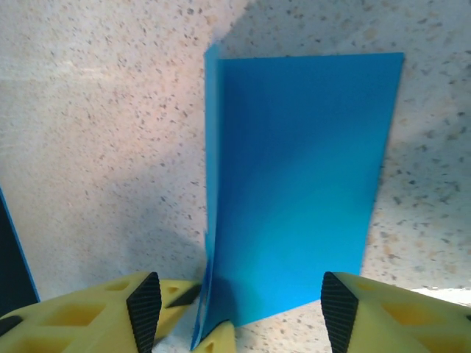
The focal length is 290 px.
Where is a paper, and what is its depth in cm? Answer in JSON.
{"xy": [302, 184], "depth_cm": 13.3}
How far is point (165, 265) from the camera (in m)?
0.232
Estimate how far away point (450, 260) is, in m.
0.104
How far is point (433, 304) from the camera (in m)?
0.067
